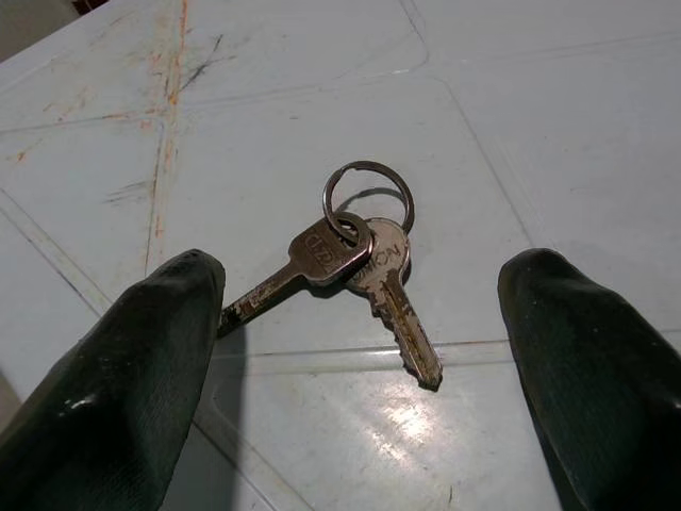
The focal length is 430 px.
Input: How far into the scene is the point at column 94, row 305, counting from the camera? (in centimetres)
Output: It's roughly 12.1 centimetres from the lens.
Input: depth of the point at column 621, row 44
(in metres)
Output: 0.151 metres.
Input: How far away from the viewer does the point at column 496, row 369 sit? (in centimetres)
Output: It's about 9.4 centimetres away.
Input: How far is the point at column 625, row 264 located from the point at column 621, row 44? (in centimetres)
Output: About 9.6 centimetres apart.
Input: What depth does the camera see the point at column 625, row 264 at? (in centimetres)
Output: I'd estimate 10.3 centimetres.
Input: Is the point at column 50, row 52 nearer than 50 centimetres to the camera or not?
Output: Yes
